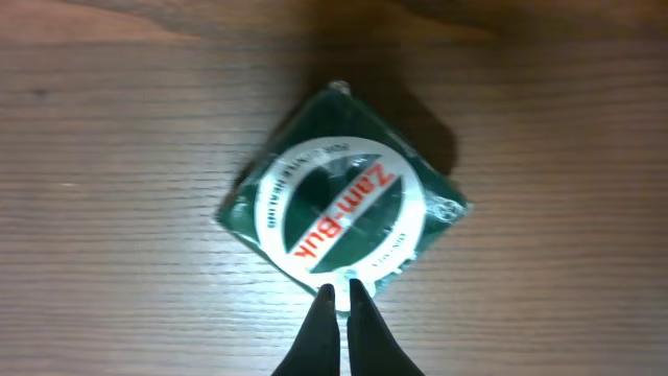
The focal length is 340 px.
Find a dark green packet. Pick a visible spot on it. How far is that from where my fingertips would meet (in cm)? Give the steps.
Where the fingertips would meet: pixel (330, 310), depth: about 9.5 cm
Dark green packet: pixel (341, 205), depth: about 10.8 cm
Ahead = object depth - fingertip depth = 10.8 - 9.5 = 1.3 cm
Right of the fingertips: about 0.4 cm
Down from the fingertips: about -2.9 cm
Total distance = sqrt(ahead^2 + right^2 + down^2) = sqrt(1.3^2 + 0.4^2 + (-2.9)^2) = 3.2 cm
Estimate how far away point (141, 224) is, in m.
0.138
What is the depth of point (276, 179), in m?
0.109
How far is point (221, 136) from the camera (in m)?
0.127
